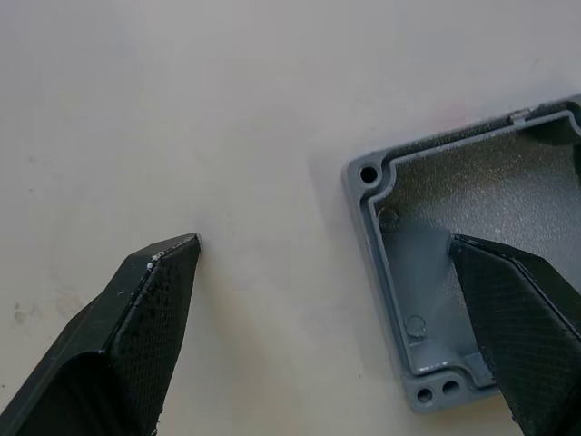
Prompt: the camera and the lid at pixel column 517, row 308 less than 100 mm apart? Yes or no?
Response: Yes

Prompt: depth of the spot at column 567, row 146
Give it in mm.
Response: Approximately 99 mm

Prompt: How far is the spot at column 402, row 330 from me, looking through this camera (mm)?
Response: Approximately 92 mm

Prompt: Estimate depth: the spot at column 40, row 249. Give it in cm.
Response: Approximately 10.6 cm

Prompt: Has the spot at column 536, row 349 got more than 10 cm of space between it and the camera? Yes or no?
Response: No

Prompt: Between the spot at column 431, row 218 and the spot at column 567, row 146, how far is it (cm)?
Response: Approximately 4.3 cm

